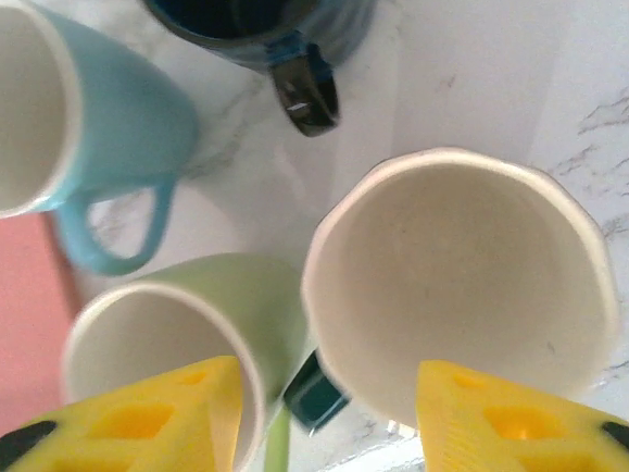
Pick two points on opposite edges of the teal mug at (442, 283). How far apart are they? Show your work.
Real size ~ 8.2 cm
Endpoints: (305, 310), (606, 252)
Apparent size = sqrt((606 - 305)**2 + (310 - 252)**2) = 307 px
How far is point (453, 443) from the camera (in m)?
0.07
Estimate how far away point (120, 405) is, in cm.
7.0
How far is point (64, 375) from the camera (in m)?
0.16
